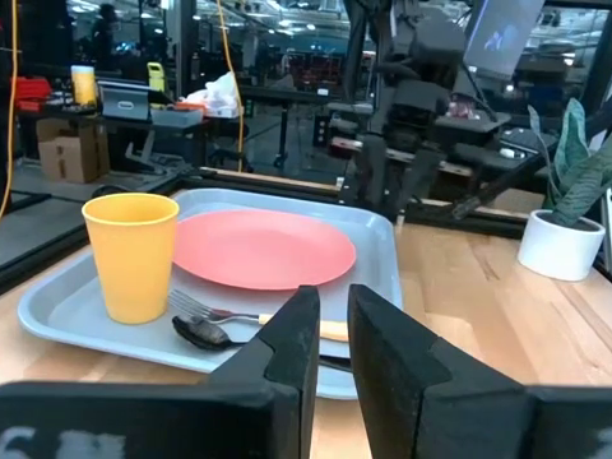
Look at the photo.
Work out which of the spot at pixel <457, 315> and the spot at pixel <26, 149> is closer to the camera. -> the spot at pixel <457, 315>
Find how much deeper the spot at pixel <601, 329> is than the spot at pixel <143, 258> in this image. (in metres) -> around 0.134 metres
Estimate the distance between the camera and the spot at pixel <603, 226>. (in metres) -> around 0.642 metres
Give me the range from the camera to the spot at pixel <278, 137>. (in metres) -> around 3.436 metres
Depth to the spot at pixel <431, 237>, please. (in metres) -> around 0.691 metres
what's the real distance the spot at pixel <601, 329> to the spot at pixel <143, 258>
(in metres) -> around 0.507 metres
how far between the spot at pixel <26, 149> and the spot at pixel <603, 226>
(in metres) -> around 3.865 metres
